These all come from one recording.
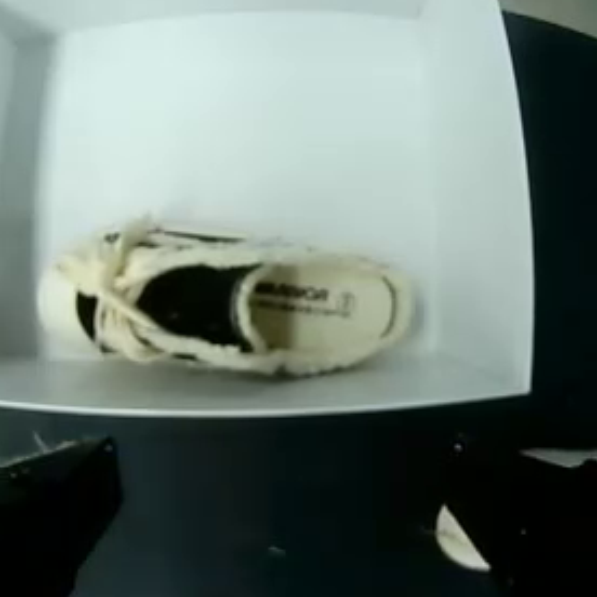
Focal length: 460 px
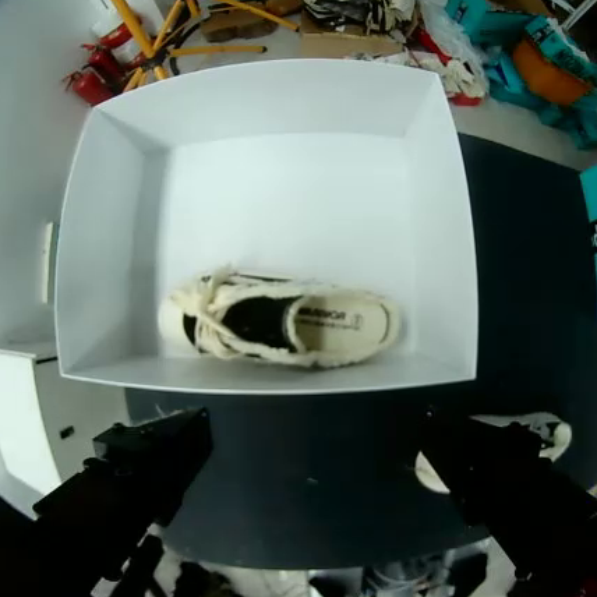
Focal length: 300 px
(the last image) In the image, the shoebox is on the left.
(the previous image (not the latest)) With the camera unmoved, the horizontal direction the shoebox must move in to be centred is right.
